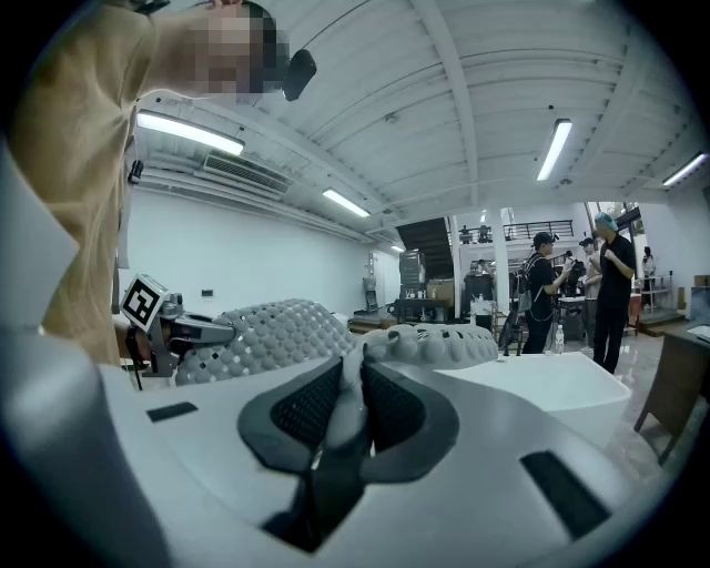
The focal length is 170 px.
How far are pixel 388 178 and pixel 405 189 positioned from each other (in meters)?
0.48

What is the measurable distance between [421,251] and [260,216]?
403.2cm

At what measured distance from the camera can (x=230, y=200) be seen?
2.16 meters

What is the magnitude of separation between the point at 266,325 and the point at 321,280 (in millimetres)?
3572

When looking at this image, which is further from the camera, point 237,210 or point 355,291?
point 355,291

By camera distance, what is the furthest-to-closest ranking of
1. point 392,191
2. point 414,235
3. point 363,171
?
1. point 414,235
2. point 392,191
3. point 363,171

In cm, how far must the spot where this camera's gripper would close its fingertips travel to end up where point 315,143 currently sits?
231.8

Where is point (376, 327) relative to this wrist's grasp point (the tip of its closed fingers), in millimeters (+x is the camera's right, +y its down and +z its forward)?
(494, 1127, 3709)

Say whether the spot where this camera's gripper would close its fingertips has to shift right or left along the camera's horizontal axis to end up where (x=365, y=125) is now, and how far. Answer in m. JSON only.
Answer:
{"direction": "right", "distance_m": 0.111}

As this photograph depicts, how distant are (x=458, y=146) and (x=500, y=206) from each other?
1.77m

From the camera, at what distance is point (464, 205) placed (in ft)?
9.66

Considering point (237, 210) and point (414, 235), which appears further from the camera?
point (414, 235)

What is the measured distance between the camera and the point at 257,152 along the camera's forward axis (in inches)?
64.50

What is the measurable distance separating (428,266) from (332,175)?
370.8 cm

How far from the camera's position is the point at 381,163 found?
2.08 meters

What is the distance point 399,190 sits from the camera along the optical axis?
9.098ft

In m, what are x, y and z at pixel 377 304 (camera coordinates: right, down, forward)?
(0.752, 0.928, 5.676)

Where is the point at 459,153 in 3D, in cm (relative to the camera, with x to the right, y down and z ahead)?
(138.8, -165.6, 172.2)

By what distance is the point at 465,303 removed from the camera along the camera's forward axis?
123.05 inches

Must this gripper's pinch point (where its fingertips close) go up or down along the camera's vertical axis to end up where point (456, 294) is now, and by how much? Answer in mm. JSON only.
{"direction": "down", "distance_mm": 305}

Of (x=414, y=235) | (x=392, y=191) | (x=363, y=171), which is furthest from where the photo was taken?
(x=414, y=235)

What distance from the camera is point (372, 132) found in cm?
153.0

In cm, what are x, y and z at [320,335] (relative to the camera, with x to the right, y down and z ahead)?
(-7.5, 12.2, 33.7)

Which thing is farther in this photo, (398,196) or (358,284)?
(358,284)

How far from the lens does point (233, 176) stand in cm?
170.6

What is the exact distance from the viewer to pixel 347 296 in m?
4.53

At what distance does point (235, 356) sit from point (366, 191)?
2.80 metres
